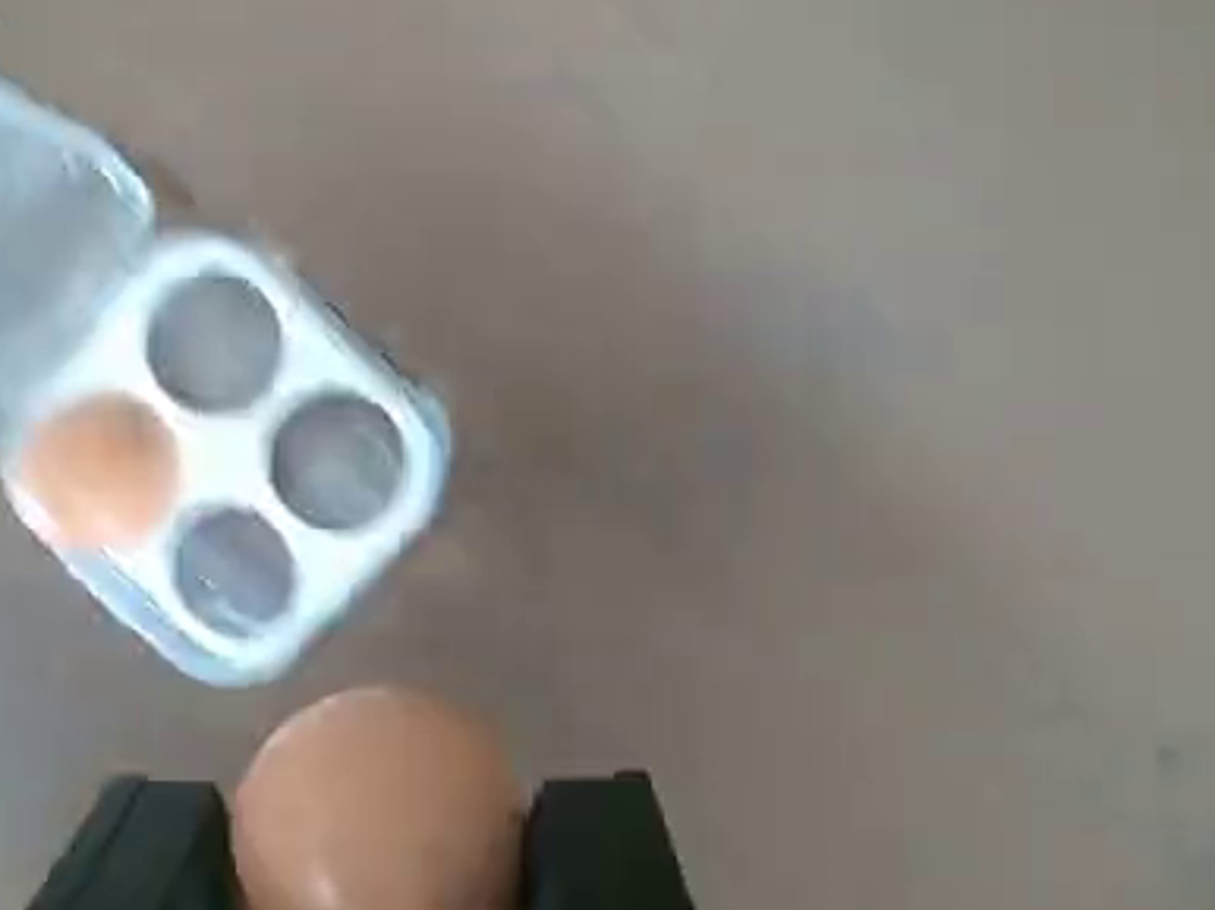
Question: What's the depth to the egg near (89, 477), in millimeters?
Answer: roughly 322 mm

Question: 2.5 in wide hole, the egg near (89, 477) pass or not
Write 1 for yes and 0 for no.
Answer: 1

